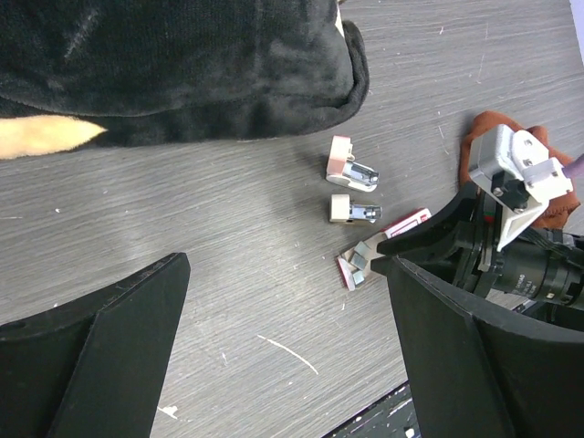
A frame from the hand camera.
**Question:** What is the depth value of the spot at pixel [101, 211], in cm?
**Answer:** 28.8 cm

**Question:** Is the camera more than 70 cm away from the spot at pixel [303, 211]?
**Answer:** No

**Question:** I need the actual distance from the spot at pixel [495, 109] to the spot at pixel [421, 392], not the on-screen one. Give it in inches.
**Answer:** 20.3 in

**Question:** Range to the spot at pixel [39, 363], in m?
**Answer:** 0.061 m

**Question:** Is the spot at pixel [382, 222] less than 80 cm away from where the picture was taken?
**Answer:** Yes

